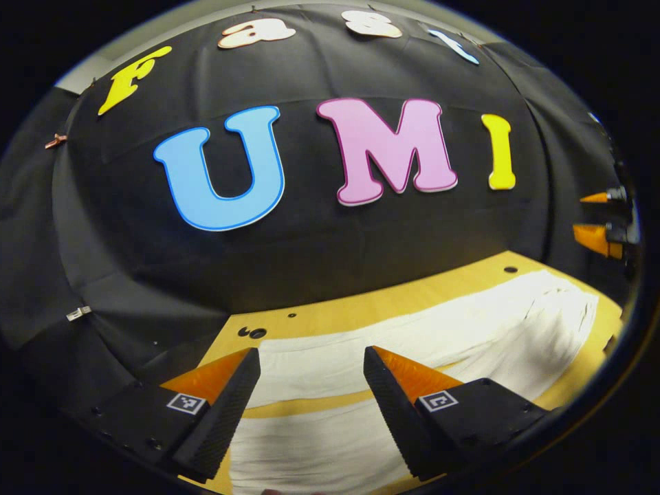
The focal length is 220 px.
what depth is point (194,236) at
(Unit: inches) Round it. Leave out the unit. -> 18
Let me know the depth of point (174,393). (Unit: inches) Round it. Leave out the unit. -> 2
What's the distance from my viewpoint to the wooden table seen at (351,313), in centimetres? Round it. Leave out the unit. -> 58
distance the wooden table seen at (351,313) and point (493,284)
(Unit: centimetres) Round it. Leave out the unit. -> 44
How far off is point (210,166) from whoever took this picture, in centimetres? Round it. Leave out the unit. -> 40
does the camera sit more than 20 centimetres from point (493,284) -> Yes.
